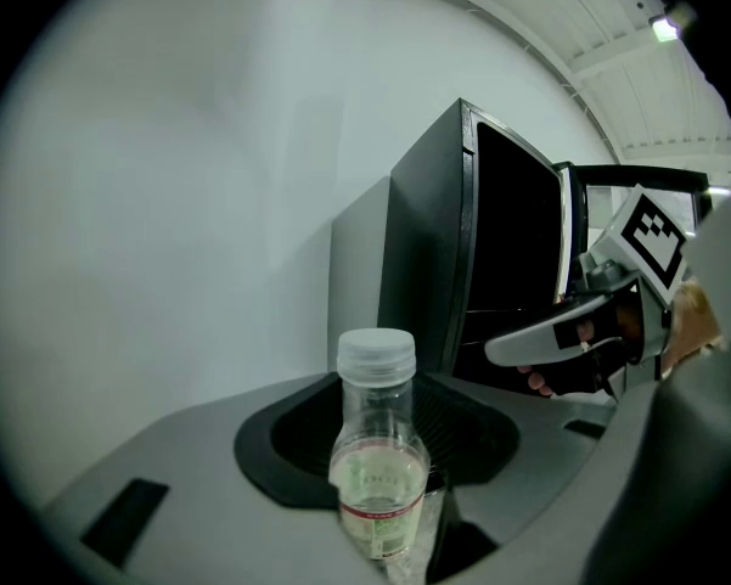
How do pixel [279, 236] and pixel [341, 316] compare, which is closer to the camera?
=> pixel [279, 236]
How far does pixel [219, 301] lie from the point of view of this shot?
=> 42.3 cm
What's the depth to pixel [273, 380]?
=> 50.3 cm
Is pixel [471, 197] less than 10 cm out from the lens? Yes or no?
=> no
What distance is pixel [382, 281] from the camera at?
=> 58.3 cm
need distance pixel [279, 236] to pixel [382, 281]
=> 33.1 cm
Can you measure pixel [341, 316] to pixel [273, 380]?
=> 29.1 cm
